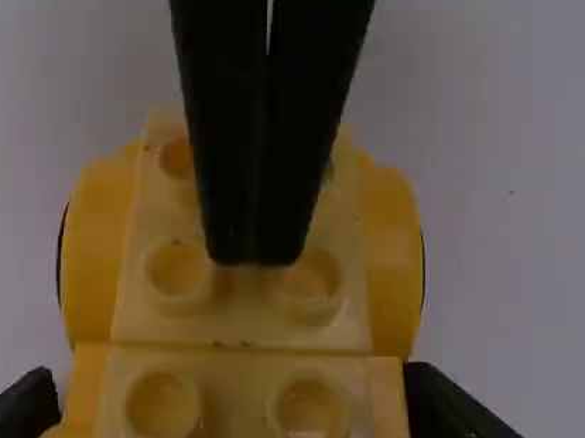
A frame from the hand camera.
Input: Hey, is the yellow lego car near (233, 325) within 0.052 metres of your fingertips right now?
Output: Yes
